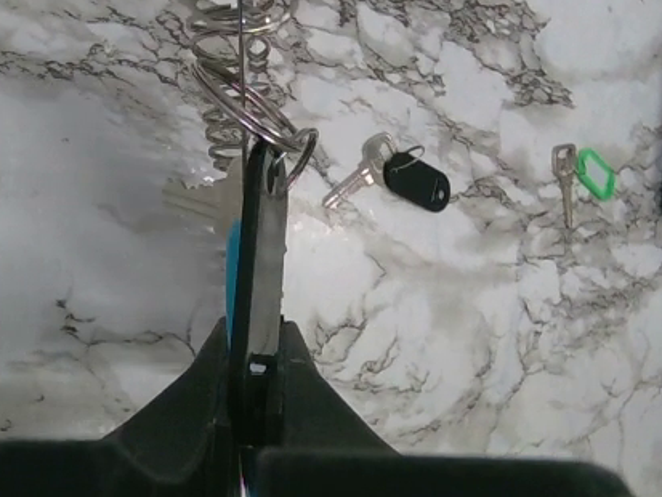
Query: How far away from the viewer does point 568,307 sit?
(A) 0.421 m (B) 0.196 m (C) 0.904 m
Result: (A) 0.421 m
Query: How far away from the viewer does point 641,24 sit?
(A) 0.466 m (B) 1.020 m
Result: (A) 0.466 m
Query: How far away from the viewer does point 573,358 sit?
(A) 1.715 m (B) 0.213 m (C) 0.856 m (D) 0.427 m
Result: (D) 0.427 m
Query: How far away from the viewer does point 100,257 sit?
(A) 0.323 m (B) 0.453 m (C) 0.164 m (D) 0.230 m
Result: (D) 0.230 m
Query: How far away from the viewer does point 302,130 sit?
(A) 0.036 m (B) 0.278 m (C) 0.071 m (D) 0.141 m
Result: (B) 0.278 m
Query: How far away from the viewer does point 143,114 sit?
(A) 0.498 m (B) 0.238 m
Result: (B) 0.238 m
